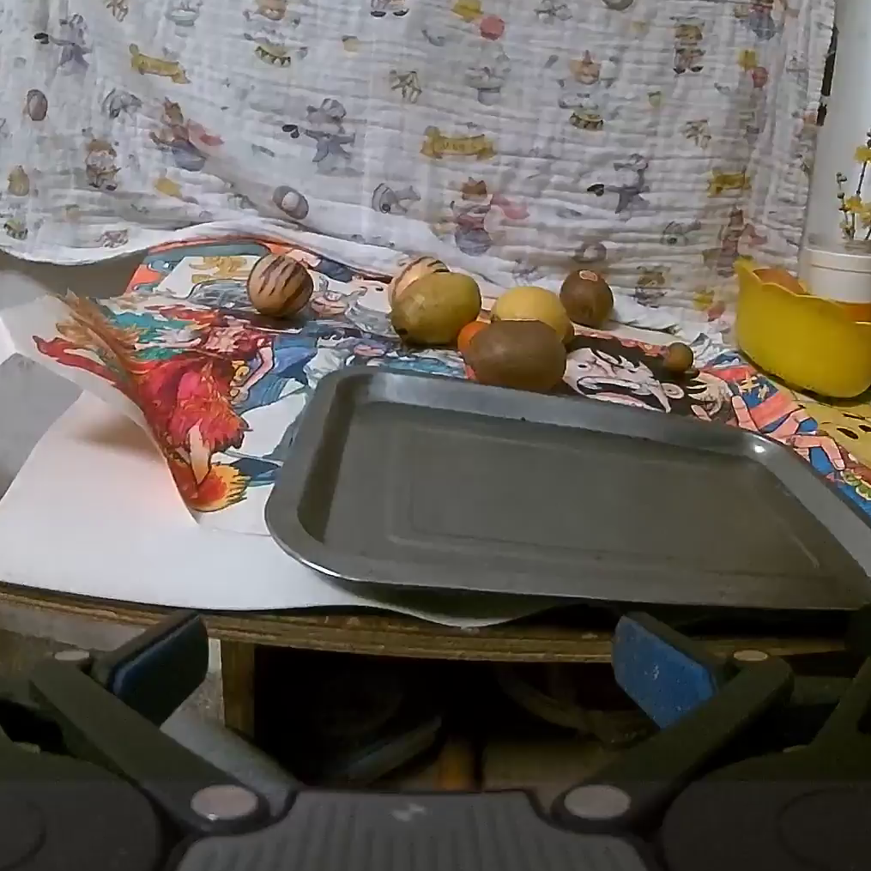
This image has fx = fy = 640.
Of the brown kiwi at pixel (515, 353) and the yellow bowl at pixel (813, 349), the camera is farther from the yellow bowl.
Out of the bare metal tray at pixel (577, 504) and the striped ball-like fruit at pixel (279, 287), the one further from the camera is the striped ball-like fruit.
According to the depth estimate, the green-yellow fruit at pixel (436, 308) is 453mm from the camera.
